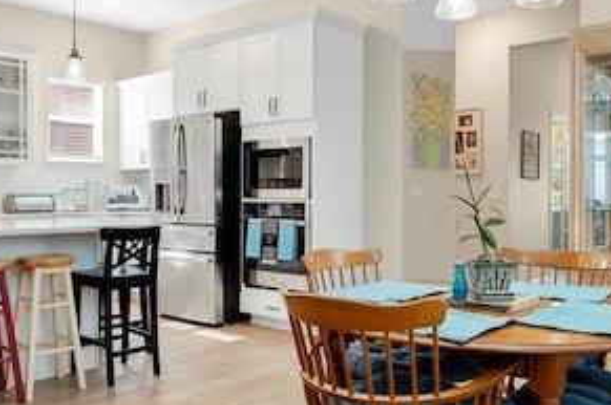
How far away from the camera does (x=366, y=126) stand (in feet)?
17.6

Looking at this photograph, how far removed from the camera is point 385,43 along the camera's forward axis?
5.25 metres

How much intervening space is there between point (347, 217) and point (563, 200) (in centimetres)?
275

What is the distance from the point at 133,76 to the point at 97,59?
449mm

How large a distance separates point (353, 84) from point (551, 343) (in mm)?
3886

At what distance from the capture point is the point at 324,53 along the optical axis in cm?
495

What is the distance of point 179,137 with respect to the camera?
18.8 feet

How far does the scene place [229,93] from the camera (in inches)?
217

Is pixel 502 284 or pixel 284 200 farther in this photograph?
pixel 284 200

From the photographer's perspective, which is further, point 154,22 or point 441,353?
point 154,22

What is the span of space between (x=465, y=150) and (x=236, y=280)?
2.69 meters

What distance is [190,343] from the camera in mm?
4830

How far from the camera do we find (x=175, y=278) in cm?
571

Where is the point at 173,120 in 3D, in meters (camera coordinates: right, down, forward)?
(-1.19, -0.74, 5.86)

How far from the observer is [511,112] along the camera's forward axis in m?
6.15

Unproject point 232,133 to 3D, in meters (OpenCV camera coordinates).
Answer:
(-0.61, -0.59, 5.46)

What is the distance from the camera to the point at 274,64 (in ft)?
16.9

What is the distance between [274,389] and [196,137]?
8.61 feet

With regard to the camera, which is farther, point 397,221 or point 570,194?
point 397,221

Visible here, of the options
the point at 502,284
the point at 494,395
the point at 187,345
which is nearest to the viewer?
the point at 494,395

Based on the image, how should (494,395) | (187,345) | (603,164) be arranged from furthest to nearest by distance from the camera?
(187,345) > (603,164) > (494,395)

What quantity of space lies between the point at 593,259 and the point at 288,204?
2.80 metres

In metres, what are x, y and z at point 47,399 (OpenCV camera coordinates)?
(-1.42, 1.09, 3.55)
